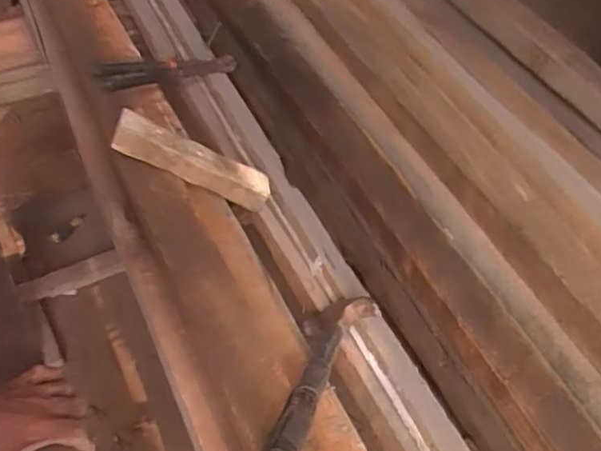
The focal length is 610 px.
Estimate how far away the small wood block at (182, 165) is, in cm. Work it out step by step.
Edge pixels: (115, 127), (268, 199)
Real size: about 21.3 cm
Size in the image = sqrt((268 - 115)^2 + (199 - 127)^2) = 169 px
Distance = focal length * real size / size in the image = 610 * 21.3 / 169 = 76.9 cm
